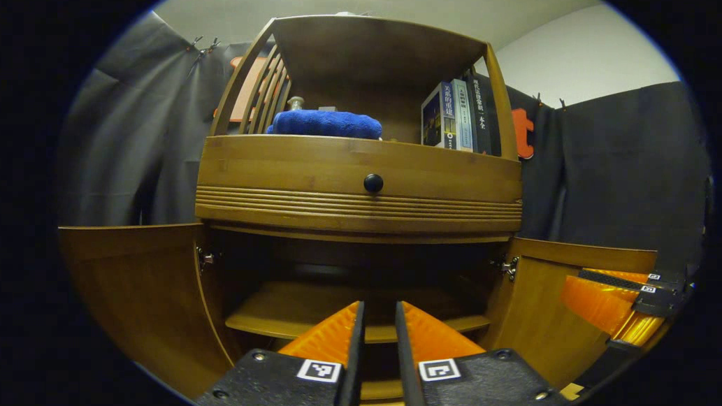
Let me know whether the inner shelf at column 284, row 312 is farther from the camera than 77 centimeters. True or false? False
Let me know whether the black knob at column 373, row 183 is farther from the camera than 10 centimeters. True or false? True
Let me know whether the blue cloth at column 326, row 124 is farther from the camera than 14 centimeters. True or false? True
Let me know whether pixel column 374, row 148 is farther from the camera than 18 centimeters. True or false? True
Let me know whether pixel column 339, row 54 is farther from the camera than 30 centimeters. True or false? True
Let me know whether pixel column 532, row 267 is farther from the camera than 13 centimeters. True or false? True
